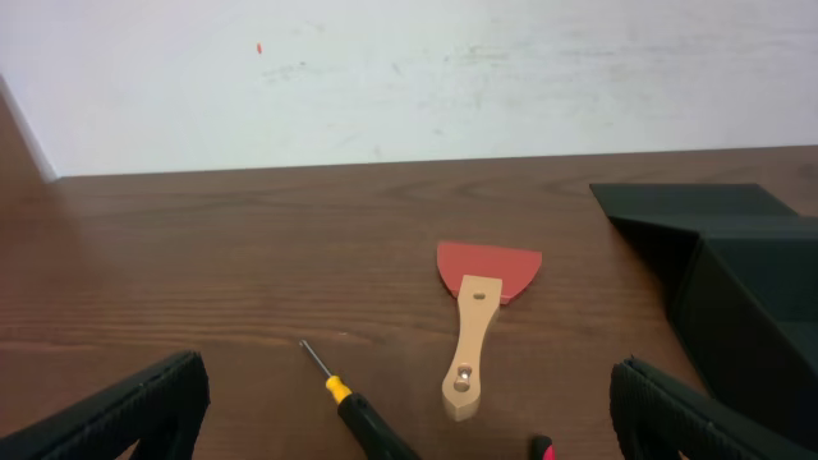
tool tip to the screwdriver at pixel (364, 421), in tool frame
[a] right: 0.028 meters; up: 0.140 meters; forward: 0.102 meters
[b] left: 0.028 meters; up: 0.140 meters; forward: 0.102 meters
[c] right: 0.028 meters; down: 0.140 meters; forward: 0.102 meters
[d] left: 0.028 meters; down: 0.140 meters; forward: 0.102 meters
[d] left: 0.028 meters; down: 0.140 meters; forward: 0.102 meters

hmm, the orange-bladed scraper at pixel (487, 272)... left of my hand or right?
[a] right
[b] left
[a] right

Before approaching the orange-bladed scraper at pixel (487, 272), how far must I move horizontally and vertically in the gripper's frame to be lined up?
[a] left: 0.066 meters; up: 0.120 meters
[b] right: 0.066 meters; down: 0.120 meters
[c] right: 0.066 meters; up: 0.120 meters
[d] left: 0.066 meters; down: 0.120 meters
[b] right: 0.066 meters; down: 0.120 meters

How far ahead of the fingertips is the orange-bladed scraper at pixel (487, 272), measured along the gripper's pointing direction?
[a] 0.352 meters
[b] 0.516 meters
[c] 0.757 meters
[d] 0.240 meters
[d] 0.240 meters

